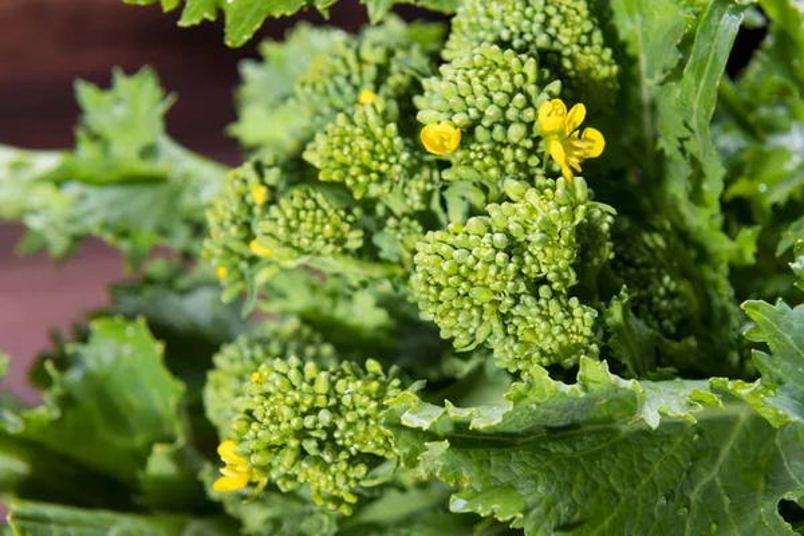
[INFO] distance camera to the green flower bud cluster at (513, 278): 26 cm
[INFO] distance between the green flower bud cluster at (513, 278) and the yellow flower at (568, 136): 3 cm
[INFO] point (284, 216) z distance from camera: 28 cm
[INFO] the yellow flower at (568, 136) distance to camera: 27 cm
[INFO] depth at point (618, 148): 30 cm
